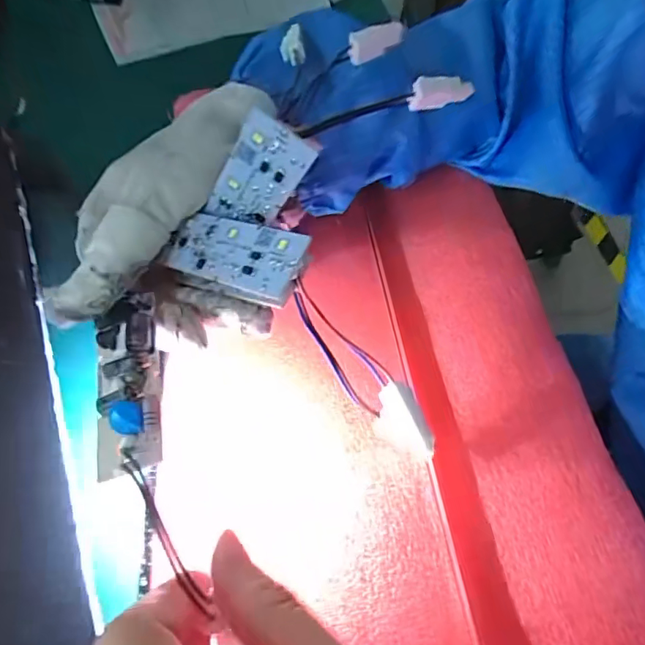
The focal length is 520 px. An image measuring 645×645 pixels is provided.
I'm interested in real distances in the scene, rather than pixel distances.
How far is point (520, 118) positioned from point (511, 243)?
7.5cm

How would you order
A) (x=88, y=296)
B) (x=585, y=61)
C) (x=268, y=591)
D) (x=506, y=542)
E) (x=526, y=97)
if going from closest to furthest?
1. (x=268, y=591)
2. (x=88, y=296)
3. (x=506, y=542)
4. (x=585, y=61)
5. (x=526, y=97)

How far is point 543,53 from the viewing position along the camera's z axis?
27.9 centimetres

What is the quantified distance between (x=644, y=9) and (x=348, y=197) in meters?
0.154

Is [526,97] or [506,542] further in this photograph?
[526,97]

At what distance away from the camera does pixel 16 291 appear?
0.959 ft

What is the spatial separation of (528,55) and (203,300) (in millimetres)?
228

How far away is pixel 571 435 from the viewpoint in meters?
0.221

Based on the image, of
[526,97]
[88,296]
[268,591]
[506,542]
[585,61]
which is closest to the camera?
[268,591]

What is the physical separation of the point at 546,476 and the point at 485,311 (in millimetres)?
84

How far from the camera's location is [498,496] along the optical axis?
207 mm

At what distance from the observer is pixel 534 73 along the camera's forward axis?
0.283 meters

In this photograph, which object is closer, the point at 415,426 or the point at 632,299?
the point at 415,426

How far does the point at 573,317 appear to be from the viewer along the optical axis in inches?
48.93

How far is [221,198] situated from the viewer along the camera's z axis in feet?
0.645

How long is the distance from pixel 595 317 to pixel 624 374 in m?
1.036

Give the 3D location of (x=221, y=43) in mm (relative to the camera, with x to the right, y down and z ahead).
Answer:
(-94, -259, 481)

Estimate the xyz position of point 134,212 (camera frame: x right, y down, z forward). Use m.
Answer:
(-0.067, -0.039, 0.184)

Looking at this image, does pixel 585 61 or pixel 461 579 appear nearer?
pixel 461 579

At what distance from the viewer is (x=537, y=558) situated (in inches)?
7.60

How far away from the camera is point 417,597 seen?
7.36 inches

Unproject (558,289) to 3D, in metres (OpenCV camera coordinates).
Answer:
(0.560, -0.078, 1.234)

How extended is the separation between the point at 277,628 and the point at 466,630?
0.090 m
